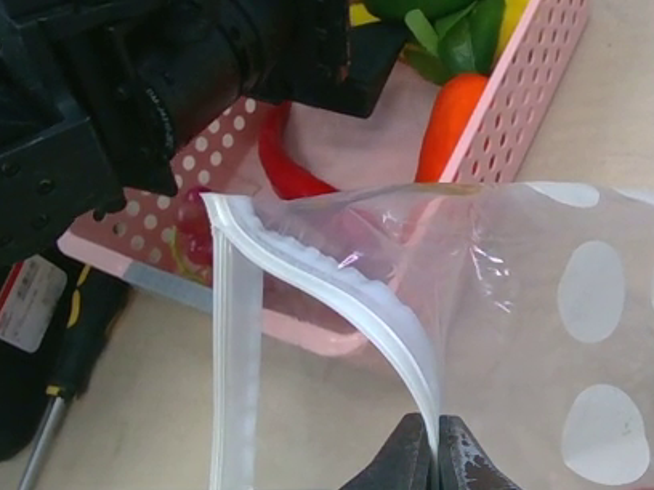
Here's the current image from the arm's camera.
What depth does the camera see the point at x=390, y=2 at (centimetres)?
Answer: 40.6 centimetres
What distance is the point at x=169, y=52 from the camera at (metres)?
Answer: 0.283 metres
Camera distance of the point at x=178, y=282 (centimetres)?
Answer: 34.5 centimetres
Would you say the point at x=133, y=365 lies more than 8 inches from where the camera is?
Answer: Yes
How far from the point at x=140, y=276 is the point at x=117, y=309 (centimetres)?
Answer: 12.0 centimetres
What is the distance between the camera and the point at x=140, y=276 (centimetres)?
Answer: 36.0 centimetres
